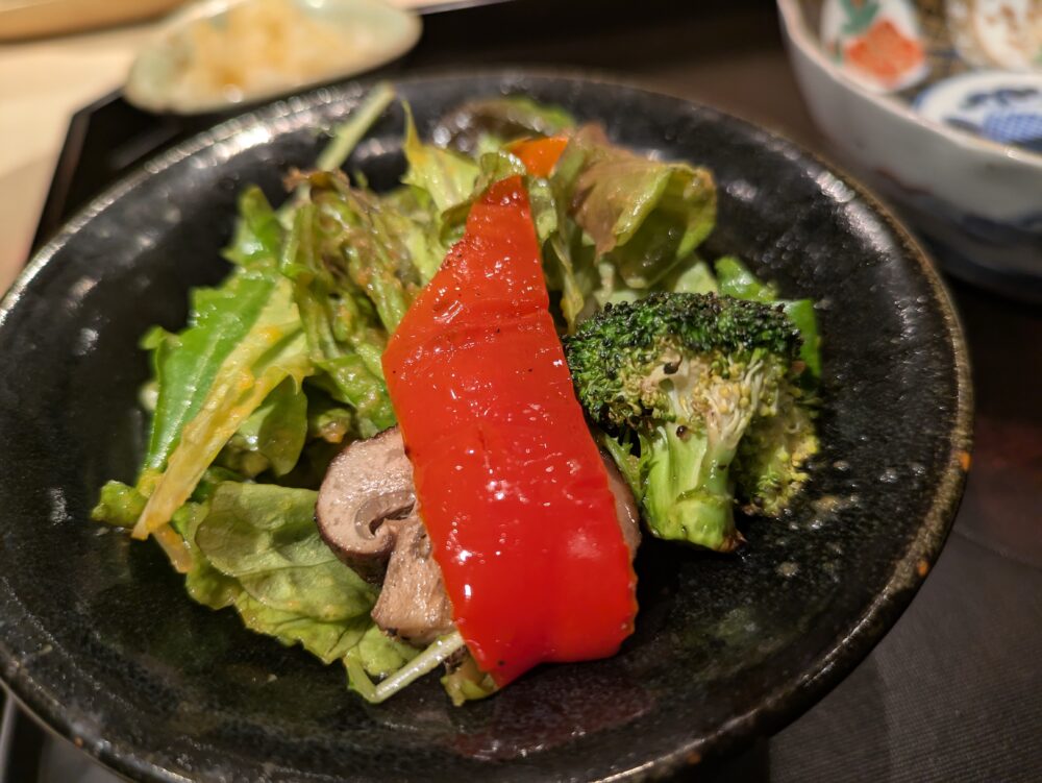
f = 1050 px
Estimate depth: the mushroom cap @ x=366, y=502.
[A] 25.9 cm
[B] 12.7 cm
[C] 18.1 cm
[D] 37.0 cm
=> C
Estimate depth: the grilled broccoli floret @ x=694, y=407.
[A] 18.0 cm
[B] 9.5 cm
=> A
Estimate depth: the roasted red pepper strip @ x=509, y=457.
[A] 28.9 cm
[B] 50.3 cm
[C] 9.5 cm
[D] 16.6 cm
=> D
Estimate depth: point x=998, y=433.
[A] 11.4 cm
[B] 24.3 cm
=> B
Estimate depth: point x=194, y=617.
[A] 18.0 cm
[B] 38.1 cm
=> A
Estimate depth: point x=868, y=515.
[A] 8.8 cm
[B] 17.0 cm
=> B
